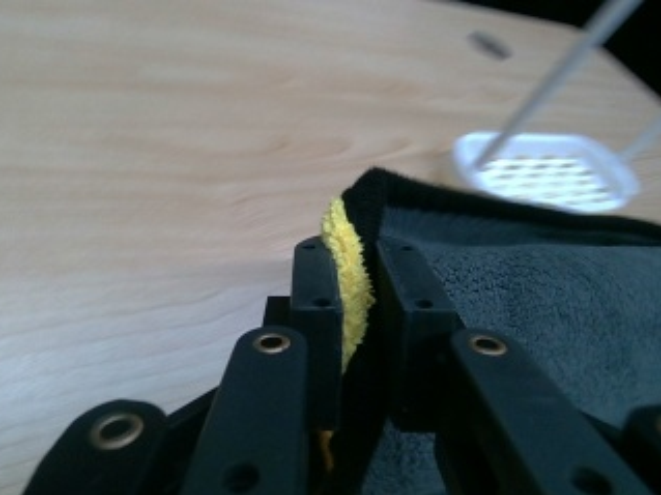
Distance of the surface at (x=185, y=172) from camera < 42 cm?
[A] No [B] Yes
[B]

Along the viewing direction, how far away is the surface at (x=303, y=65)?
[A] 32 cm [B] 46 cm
[A]

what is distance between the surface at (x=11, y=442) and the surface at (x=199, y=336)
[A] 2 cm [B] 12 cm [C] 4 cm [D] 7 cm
[D]

